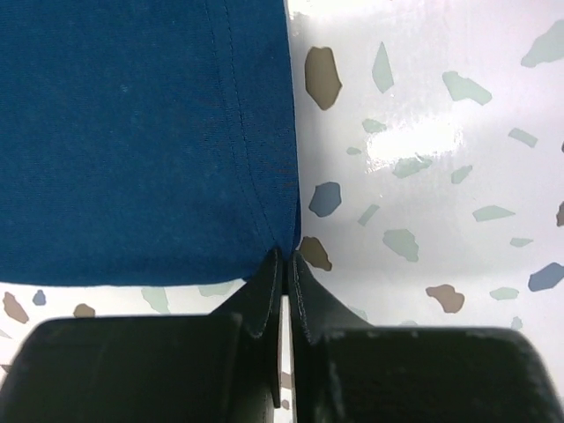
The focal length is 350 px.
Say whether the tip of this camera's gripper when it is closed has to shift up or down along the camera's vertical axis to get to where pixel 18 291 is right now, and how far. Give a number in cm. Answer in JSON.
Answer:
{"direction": "down", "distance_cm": 2.0}

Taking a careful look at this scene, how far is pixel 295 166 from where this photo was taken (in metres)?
0.133

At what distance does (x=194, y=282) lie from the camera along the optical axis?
0.161 metres

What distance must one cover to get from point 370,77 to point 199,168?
0.235 ft

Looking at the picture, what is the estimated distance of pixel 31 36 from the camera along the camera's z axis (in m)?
0.120

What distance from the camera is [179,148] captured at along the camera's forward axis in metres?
0.134

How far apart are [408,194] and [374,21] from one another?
6.2 cm

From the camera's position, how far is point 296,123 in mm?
127

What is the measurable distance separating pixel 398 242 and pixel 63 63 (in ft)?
0.475

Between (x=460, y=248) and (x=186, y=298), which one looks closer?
(x=460, y=248)

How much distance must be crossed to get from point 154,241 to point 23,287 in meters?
0.085

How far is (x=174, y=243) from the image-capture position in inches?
5.95

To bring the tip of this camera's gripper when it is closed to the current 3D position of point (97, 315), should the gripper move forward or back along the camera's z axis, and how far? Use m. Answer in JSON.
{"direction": "forward", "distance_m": 0.035}

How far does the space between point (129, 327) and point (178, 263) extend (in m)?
0.127

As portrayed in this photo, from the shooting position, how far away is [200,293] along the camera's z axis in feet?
0.542

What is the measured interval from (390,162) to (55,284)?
0.546 ft

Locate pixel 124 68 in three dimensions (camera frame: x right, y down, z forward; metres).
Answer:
(-0.059, -0.053, 0.122)

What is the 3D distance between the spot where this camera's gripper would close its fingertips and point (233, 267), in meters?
0.025

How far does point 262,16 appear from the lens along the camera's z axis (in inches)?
4.41

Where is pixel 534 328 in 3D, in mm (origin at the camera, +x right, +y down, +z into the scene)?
(112, 51, 156)

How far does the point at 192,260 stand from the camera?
15.4 cm

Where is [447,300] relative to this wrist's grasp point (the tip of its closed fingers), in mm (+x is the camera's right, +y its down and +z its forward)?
(72, 20, 5)

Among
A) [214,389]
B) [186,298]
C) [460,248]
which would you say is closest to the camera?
[214,389]

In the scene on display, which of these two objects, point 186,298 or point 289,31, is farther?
point 186,298

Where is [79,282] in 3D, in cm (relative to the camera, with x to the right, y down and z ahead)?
(-10.2, 3.2, 16.7)

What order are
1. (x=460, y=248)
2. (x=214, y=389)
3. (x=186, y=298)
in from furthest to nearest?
(x=186, y=298) > (x=460, y=248) > (x=214, y=389)

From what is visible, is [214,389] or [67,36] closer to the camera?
[214,389]
